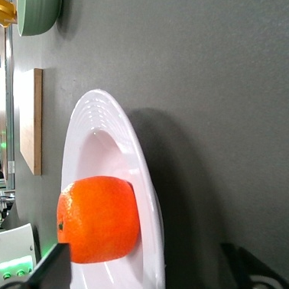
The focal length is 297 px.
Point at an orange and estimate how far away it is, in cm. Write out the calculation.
Position in the image: (99, 218)
Edge pixels: (93, 177), (102, 261)
Size in the image = √((102 - 93)² + (261 - 177)²) = 84 px
Physical size ≈ 6.3 cm
Distance from the camera = focal length · physical size / size in the image = 297 · 6.3 / 84 = 22.3 cm
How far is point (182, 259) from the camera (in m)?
0.191
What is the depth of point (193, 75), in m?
0.177
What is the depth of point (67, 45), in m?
0.441
